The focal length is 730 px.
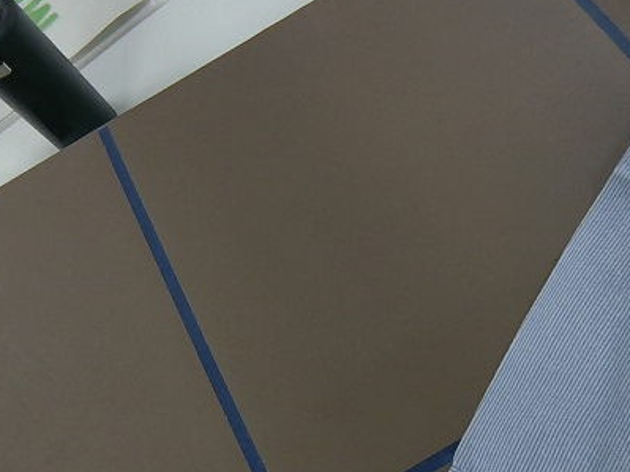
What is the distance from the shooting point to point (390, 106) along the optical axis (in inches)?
23.86

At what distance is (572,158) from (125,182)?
36.8 cm

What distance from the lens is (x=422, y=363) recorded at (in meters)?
0.514

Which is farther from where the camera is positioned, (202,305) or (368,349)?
(202,305)

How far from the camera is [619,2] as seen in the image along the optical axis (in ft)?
1.936

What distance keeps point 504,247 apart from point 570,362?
9.8cm

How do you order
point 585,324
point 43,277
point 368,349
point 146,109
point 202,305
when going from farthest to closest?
point 146,109 > point 43,277 > point 202,305 > point 368,349 > point 585,324

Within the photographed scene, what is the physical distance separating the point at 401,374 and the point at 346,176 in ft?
0.555

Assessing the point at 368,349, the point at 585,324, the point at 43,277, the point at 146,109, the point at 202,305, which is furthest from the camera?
the point at 146,109

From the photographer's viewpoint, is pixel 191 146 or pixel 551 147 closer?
pixel 551 147

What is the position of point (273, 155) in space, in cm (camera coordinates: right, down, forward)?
(-3.3, -6.6, 61.6)

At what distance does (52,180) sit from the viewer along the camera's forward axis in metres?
0.665

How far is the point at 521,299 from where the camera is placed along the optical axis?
51.5 cm

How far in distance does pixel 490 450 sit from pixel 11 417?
1.209 feet

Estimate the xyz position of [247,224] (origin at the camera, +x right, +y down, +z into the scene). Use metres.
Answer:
(-0.054, -0.009, 0.596)

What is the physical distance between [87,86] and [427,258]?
374 mm

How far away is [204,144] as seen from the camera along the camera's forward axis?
639mm

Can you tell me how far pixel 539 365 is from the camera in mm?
490

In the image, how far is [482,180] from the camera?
0.559m

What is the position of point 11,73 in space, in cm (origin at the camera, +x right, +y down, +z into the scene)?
(-25.2, -13.5, 63.9)

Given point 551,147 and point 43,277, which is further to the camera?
point 43,277

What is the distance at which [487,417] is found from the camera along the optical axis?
487 millimetres

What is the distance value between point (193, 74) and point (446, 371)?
348mm
